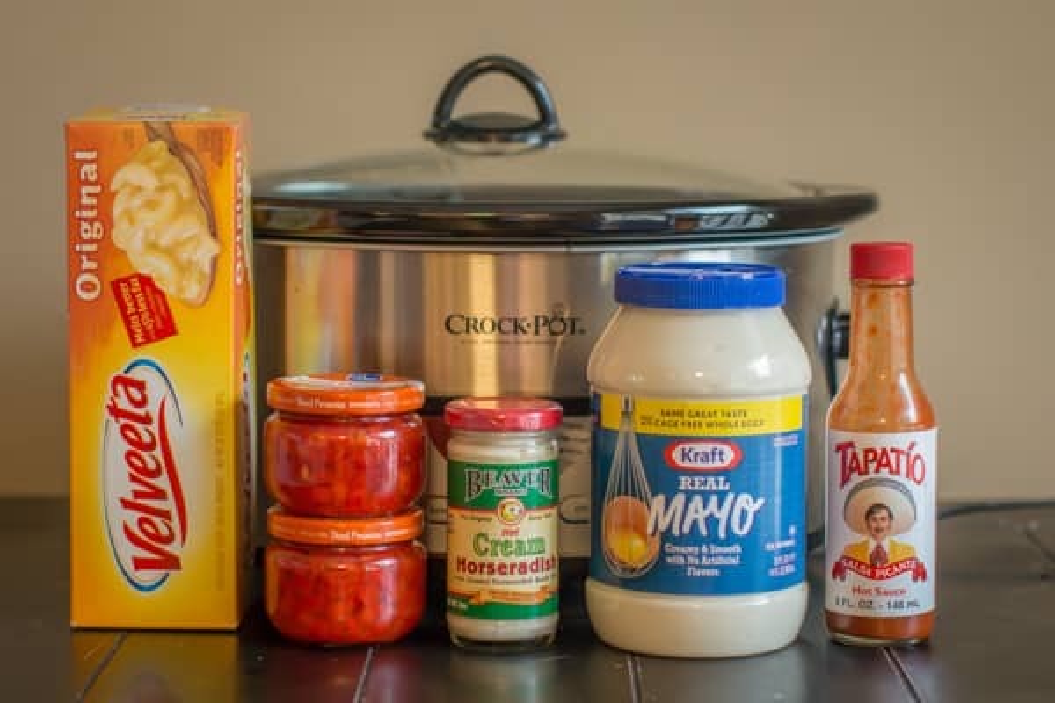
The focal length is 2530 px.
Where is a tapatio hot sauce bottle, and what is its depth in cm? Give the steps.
Position in the image: (881, 468)
Endpoints: (878, 644), (881, 243)
Size in the image = sqrt((881 - 878)**2 + (644 - 243)**2) = 401 px
True size ~ 17.6 cm
Distance = focal length * true size / size in the image = 2530 * 17.6 / 401 = 111.0 cm
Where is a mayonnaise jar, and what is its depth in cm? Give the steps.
Position in the image: (698, 463)
Endpoints: (695, 656), (702, 266)
Size in the image = sqrt((702 - 695)**2 + (656 - 266)**2) = 390 px
True size ~ 16.8 cm
Distance = focal length * true size / size in the image = 2530 * 16.8 / 390 = 109.0 cm
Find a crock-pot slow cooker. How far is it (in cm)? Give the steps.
Position in the image: (512, 268)
Endpoints: (259, 273), (834, 252)
Size in the image = sqrt((834 - 259)**2 + (273 - 252)**2) = 575 px
True size ~ 26.3 cm
Distance = focal length * true size / size in the image = 2530 * 26.3 / 575 = 115.7 cm
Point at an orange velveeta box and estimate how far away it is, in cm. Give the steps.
Position in the image: (160, 369)
Endpoints: (157, 113), (160, 626)
Size in the image = sqrt((160 - 157)**2 + (626 - 113)**2) = 513 px
True size ~ 22.6 cm
Distance = focal length * true size / size in the image = 2530 * 22.6 / 513 = 111.5 cm
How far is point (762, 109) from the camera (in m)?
1.404
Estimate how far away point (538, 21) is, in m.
1.398
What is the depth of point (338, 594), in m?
1.104
